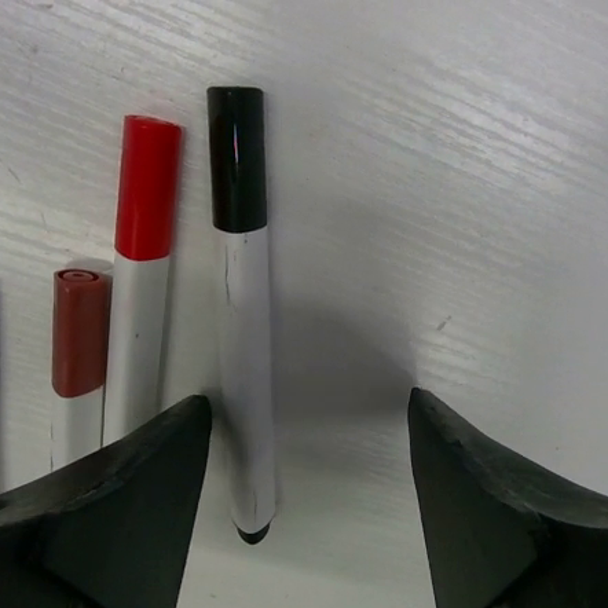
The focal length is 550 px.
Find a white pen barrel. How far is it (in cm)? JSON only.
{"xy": [244, 262], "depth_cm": 13.4}
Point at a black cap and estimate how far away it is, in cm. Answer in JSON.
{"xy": [237, 150], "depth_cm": 11.9}
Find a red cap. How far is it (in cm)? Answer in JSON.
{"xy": [152, 140], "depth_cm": 11.7}
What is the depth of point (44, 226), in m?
0.129
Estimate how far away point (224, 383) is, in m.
0.148
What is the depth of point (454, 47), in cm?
12.1
